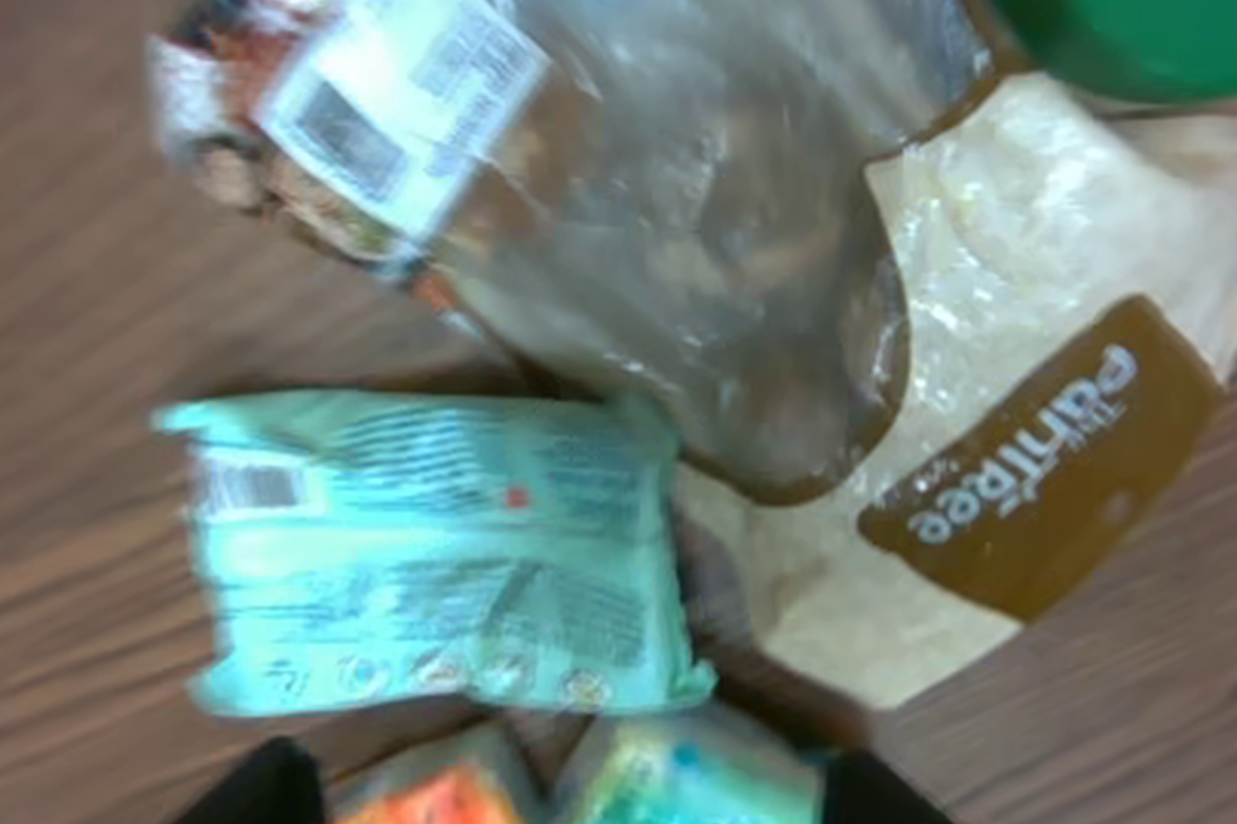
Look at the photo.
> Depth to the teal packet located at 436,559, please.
It's about 22.2 cm away.
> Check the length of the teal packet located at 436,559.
Looks like 11.0 cm.
